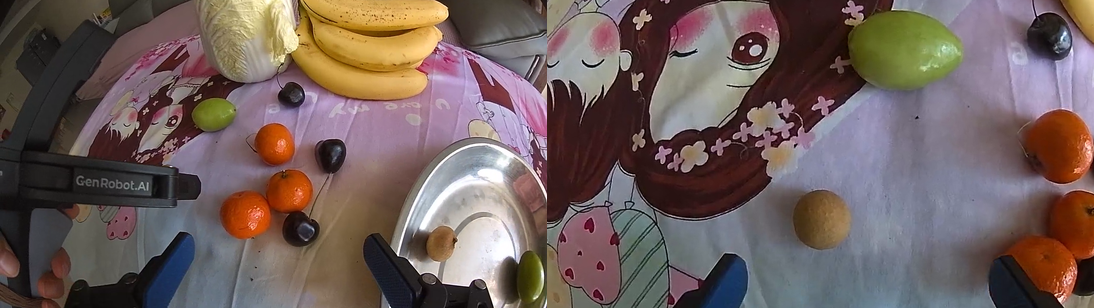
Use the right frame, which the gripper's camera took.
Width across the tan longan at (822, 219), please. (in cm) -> 2.1 centimeters
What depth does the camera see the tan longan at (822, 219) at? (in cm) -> 11.0 centimeters
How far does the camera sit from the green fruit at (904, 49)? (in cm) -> 11.0 centimeters
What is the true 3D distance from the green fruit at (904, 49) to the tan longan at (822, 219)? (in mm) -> 67 millimeters
